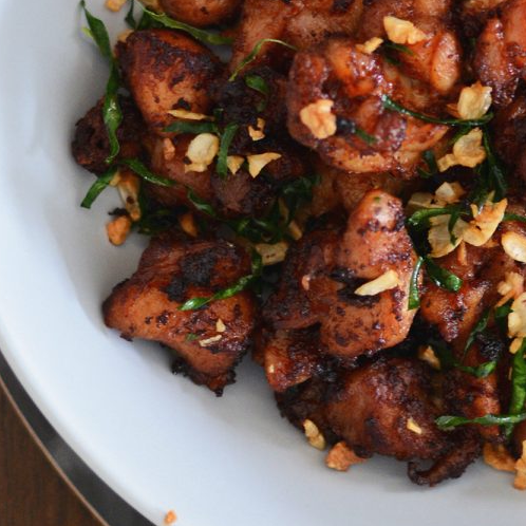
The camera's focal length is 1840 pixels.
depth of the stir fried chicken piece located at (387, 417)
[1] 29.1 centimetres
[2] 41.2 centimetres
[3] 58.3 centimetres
2

